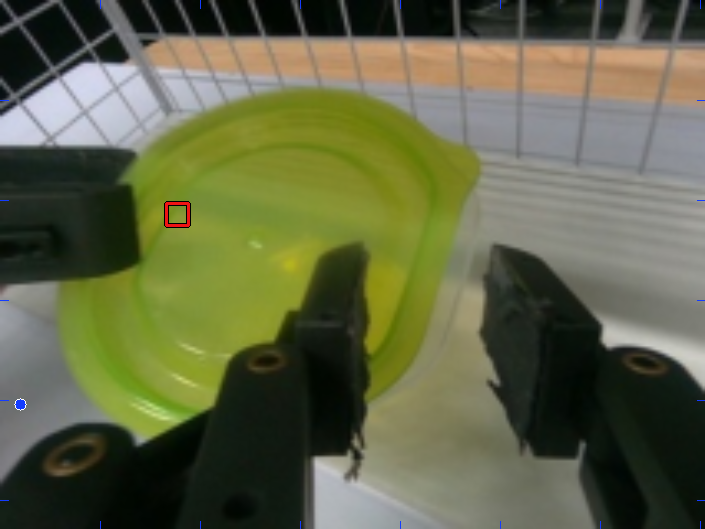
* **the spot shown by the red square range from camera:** 147 millimeters
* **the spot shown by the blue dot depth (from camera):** 213 millimeters
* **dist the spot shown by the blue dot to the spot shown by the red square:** 135 millimeters
